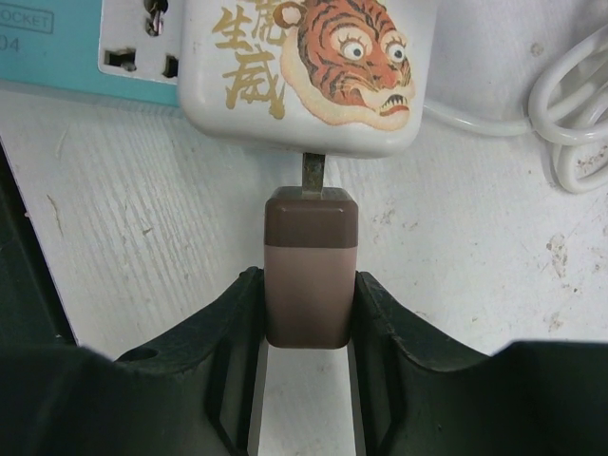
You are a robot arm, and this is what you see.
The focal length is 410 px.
Q: depth from camera for the spot at x=504, y=319
A) 0.361 m
B) 0.201 m
A: B
Q: Guess how far the spot at x=223, y=418 is from the lens.
A) 0.041 m
B) 0.021 m
C) 0.081 m
A: C
Q: Camera-to-spot at x=202, y=398 range?
A) 0.067 m
B) 0.043 m
A: A
